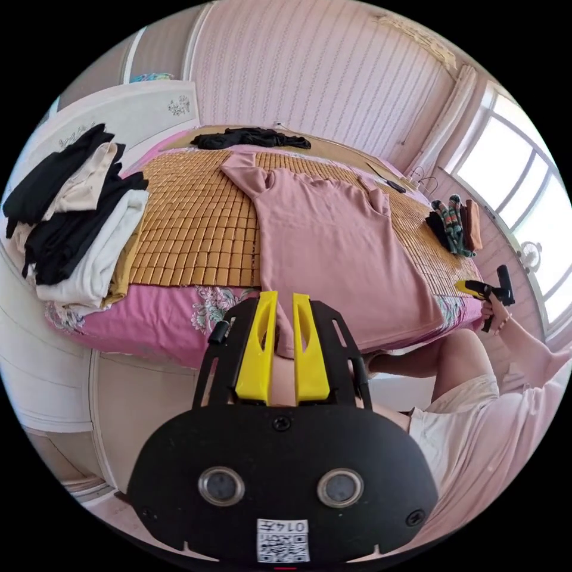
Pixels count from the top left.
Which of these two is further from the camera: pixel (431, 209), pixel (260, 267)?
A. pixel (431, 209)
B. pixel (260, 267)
A
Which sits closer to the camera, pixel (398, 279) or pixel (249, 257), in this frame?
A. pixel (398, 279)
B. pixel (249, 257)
B
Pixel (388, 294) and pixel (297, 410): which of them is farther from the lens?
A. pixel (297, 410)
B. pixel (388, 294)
B
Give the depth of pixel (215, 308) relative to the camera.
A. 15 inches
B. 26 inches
A
